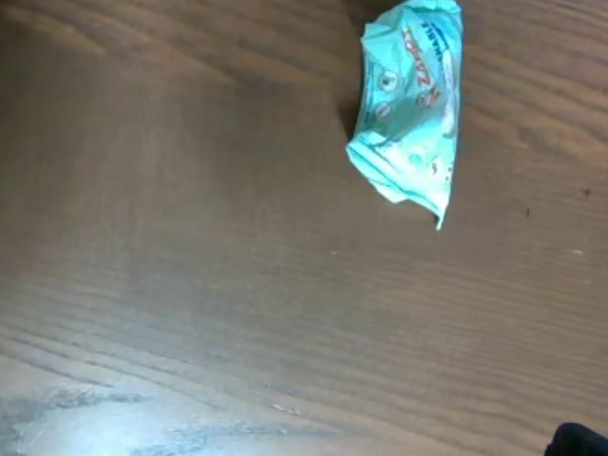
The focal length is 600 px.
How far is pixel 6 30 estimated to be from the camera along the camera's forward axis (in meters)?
0.320

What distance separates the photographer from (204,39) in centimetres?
33.6

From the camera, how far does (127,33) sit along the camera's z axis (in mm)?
330

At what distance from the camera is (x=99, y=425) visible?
0.314m

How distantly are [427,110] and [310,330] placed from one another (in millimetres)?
133

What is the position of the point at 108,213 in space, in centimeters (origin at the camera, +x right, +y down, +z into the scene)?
(-10.8, -0.8, 32.2)

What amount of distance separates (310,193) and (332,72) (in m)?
0.071

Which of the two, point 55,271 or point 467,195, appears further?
point 467,195

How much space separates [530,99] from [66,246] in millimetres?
280

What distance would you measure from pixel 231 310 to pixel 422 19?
18.4cm

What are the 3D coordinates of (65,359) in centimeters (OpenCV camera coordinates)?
(-13.1, 7.2, 31.3)

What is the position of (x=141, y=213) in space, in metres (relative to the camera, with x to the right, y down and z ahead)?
(-0.090, -0.008, 0.325)

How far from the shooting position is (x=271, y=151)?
33.8cm

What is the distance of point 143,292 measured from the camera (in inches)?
12.67

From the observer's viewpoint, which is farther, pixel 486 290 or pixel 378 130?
pixel 486 290

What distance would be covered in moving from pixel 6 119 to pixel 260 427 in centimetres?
22.1

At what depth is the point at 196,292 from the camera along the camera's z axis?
326mm

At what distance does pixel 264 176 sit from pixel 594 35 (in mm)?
216

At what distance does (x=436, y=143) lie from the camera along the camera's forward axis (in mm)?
309

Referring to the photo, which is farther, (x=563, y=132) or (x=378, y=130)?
(x=563, y=132)

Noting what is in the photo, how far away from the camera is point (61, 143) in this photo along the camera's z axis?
0.320 meters
